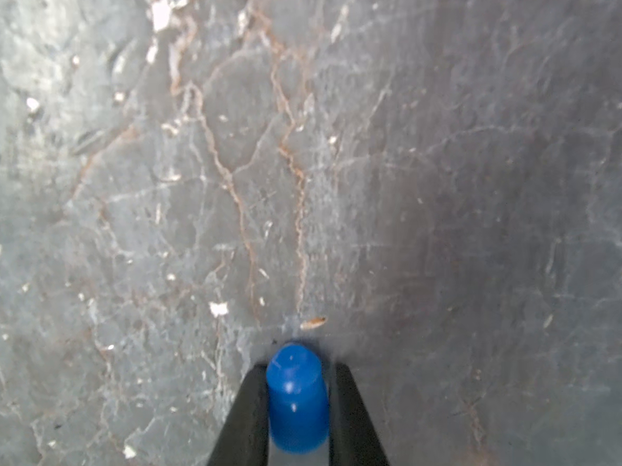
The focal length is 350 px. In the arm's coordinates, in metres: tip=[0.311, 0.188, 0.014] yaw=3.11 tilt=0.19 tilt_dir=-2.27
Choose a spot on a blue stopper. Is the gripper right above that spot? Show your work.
Blue stopper: pixel (297, 388)
Going straight down, the gripper lands at: (293, 397)
Error right in the picture ≈ 0.001 m
Error up in the picture ≈ 0.010 m
Picture right, in the arm's axes = (cos(yaw), sin(yaw)) = (cos(3.11), sin(3.11)) = (-1.000, 0.032)
Picture up, in the arm's axes = (-sin(yaw), cos(yaw)) = (-0.032, -1.000)
Move = error right × picture right + error up × picture up = 0.001 × (-1.000, 0.032) + 0.010 × (-0.032, -1.000) = (-0.001, -0.010) m
Target = tip + move = (0.311, 0.188) + (-0.001, -0.010) = (0.310, 0.178) m
Length of the move = √((-0.001)² + (-0.010)²) = 0.010 m
Lined up (within 0.02 m)? 0.010 < 0.02, so yes
